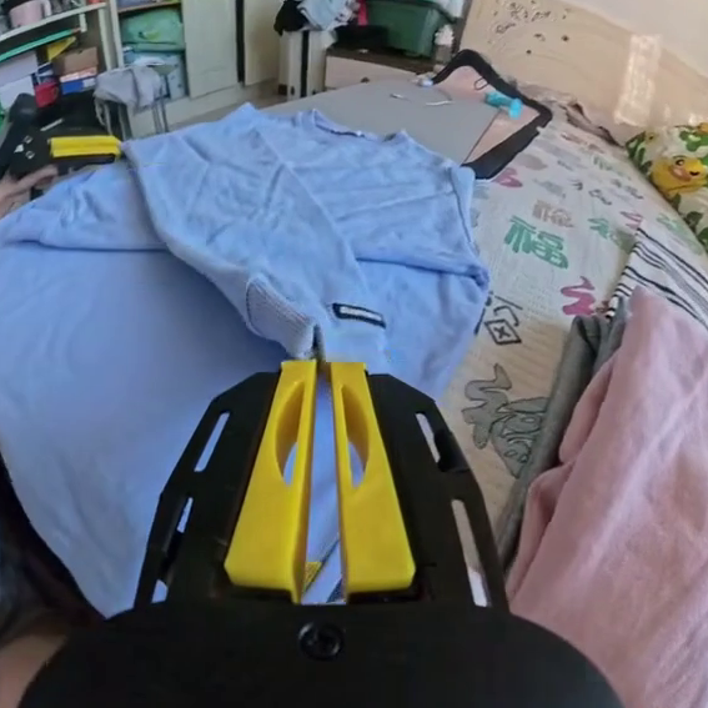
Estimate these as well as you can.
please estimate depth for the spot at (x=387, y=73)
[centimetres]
150.9 centimetres
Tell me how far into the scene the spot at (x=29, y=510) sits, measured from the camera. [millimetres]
172 millimetres
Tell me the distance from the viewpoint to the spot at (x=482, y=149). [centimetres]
70.4 centimetres
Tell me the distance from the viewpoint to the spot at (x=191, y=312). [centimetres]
28.7 centimetres
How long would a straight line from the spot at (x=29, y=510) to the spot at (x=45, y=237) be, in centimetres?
31.6 centimetres
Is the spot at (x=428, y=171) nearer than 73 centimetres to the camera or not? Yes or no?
yes
